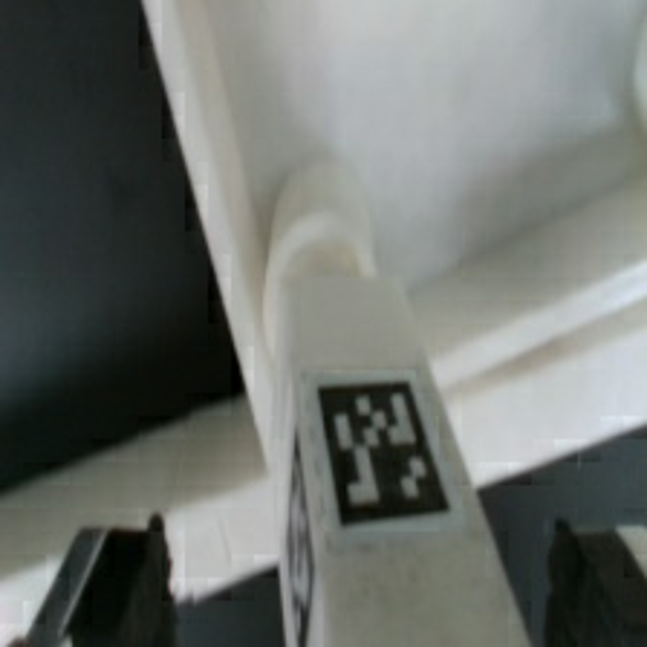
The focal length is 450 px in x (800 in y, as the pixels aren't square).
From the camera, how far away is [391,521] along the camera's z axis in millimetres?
79

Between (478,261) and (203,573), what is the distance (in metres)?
0.11

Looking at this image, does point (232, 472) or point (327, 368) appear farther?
point (232, 472)

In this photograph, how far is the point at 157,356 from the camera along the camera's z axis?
0.534 feet

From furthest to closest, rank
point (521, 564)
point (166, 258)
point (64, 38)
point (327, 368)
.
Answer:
point (521, 564), point (166, 258), point (64, 38), point (327, 368)

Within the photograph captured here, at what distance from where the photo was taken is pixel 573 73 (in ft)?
0.45

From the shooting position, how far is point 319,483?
0.264 ft

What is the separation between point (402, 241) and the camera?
5.99 inches

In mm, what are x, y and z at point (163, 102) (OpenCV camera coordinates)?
(-50, -36, 138)

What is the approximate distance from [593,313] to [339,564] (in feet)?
0.32

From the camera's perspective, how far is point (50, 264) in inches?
5.97

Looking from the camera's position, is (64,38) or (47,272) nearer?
(64,38)

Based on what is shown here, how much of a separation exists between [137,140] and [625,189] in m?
0.16

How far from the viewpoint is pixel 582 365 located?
137 mm

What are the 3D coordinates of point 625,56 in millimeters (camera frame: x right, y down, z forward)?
(89, -44, 137)

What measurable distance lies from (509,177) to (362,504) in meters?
0.10

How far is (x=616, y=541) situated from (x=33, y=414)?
0.18 m

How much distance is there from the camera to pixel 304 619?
8.5 centimetres

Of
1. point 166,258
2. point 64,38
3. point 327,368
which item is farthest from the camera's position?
point 166,258

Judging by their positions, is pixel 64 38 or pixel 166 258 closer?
pixel 64 38

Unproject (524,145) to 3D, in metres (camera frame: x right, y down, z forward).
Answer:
(0.062, -0.031, 0.144)

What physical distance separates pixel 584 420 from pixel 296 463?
0.330ft

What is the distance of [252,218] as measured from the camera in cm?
14.5
